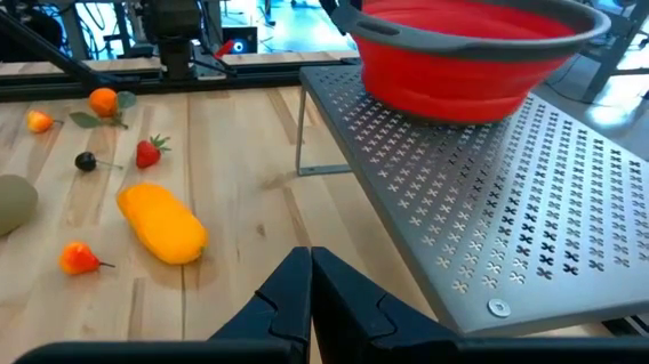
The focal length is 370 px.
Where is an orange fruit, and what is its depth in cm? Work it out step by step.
Pixel: (104, 98)
Endpoints: (103, 88), (103, 116)
Size in pixels = 116 − 88 = 28 px
Physical size ≈ 4.2 cm
Depth = focal length × physical size ÷ size in pixels = 370 × 4.2 ÷ 28 = 55.5 cm
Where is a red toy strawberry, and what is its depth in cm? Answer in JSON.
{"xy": [150, 148], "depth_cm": 46.9}
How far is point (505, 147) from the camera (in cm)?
28.3
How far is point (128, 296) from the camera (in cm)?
33.1
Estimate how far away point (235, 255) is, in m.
0.373
